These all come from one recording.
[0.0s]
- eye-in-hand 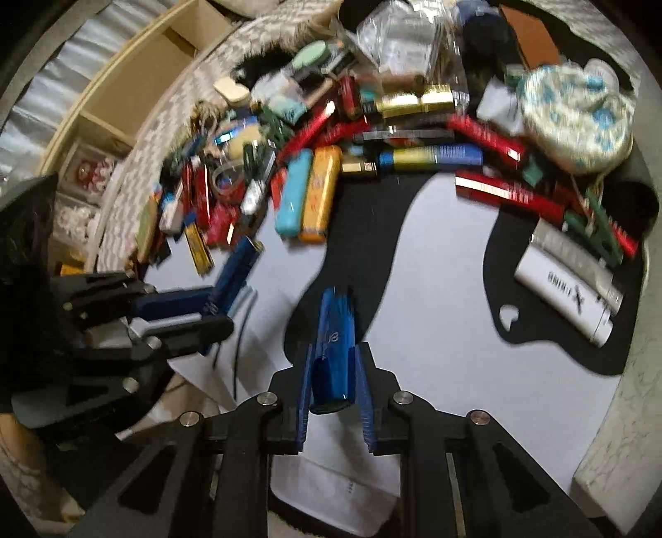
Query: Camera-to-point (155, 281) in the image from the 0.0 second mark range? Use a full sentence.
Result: From where the picture was taken, point (155, 281) in the image from the 0.0 second mark is about 28.4 cm away.
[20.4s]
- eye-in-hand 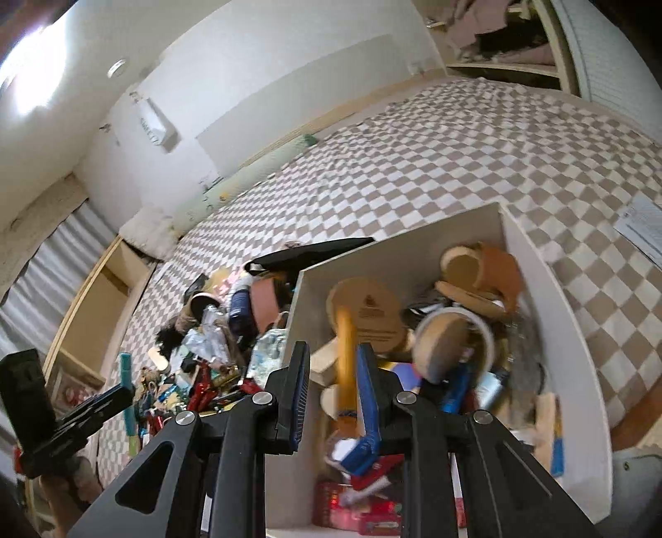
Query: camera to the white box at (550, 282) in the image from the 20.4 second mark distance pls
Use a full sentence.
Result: The white box at (550, 282) in the image from the 20.4 second mark has a depth from the camera of 14.7 cm.
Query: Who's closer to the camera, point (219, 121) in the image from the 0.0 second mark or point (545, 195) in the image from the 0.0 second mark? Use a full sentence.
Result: Of point (219, 121) in the image from the 0.0 second mark and point (545, 195) in the image from the 0.0 second mark, the one in front from the camera's view is point (545, 195) in the image from the 0.0 second mark.
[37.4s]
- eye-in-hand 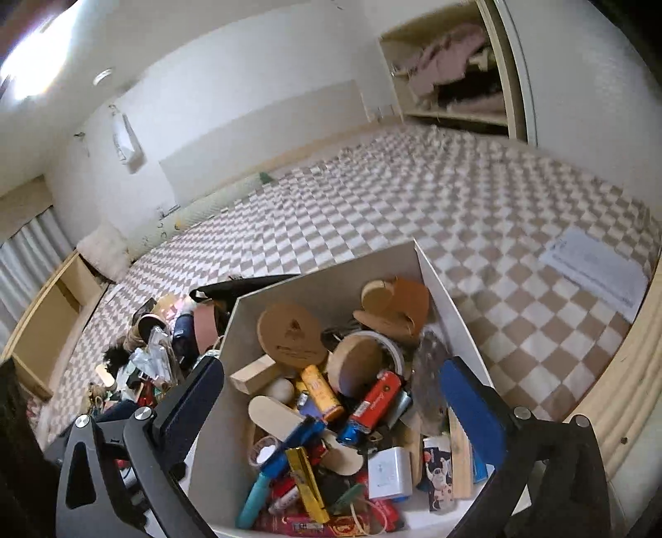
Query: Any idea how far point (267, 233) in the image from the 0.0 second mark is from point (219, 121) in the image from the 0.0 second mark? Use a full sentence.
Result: The straight-line distance between point (267, 233) in the image from the 0.0 second mark and point (219, 121) in the image from the 0.0 second mark is 26.6 cm.
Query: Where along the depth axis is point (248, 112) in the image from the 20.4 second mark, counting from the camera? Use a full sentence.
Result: Looking through the camera, point (248, 112) in the image from the 20.4 second mark is about 102.7 cm away.
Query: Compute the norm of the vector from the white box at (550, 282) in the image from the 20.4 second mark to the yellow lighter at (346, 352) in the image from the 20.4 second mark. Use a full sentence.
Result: A string stretched from the white box at (550, 282) in the image from the 20.4 second mark to the yellow lighter at (346, 352) in the image from the 20.4 second mark would measure 16.9 cm.
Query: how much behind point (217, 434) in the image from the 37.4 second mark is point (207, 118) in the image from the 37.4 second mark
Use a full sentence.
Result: Relative to point (217, 434) in the image from the 37.4 second mark, point (207, 118) in the image from the 37.4 second mark is further back by 78.3 cm.
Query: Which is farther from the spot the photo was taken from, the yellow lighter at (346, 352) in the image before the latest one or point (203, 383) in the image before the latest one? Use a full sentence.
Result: Of the yellow lighter at (346, 352) in the image before the latest one and point (203, 383) in the image before the latest one, the one with the larger depth is point (203, 383) in the image before the latest one.
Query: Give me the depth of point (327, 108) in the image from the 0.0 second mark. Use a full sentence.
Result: Measured from the camera, point (327, 108) in the image from the 0.0 second mark is 20.2 cm away.
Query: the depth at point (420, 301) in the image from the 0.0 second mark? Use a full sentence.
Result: Seen from the camera, point (420, 301) in the image from the 0.0 second mark lies at a depth of 14.8 cm.
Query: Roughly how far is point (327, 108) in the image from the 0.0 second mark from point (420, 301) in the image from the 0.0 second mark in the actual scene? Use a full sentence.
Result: Between point (327, 108) in the image from the 0.0 second mark and point (420, 301) in the image from the 0.0 second mark, the distance is 19.5 cm.
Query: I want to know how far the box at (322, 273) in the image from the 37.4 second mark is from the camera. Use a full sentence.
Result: Seen from the camera, the box at (322, 273) in the image from the 37.4 second mark lies at a depth of 33.7 cm.
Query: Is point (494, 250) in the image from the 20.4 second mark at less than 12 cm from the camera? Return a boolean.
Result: false
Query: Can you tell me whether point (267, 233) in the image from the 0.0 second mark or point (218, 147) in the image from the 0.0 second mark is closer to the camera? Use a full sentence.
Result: Point (267, 233) in the image from the 0.0 second mark and point (218, 147) in the image from the 0.0 second mark differ in depth, and the closer of them is point (267, 233) in the image from the 0.0 second mark.
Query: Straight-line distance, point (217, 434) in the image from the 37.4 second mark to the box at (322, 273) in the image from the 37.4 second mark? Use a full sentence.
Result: The 3D distance between point (217, 434) in the image from the 37.4 second mark and the box at (322, 273) in the image from the 37.4 second mark comes to 23.6 cm.
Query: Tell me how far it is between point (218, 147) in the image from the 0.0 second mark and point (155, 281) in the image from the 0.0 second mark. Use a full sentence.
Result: Point (218, 147) in the image from the 0.0 second mark and point (155, 281) in the image from the 0.0 second mark sit about 19.8 cm from each other.
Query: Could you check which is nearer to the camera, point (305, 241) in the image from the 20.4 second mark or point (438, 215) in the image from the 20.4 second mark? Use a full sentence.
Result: From the camera's viewpoint, the closer of point (305, 241) in the image from the 20.4 second mark and point (438, 215) in the image from the 20.4 second mark is point (438, 215) in the image from the 20.4 second mark.
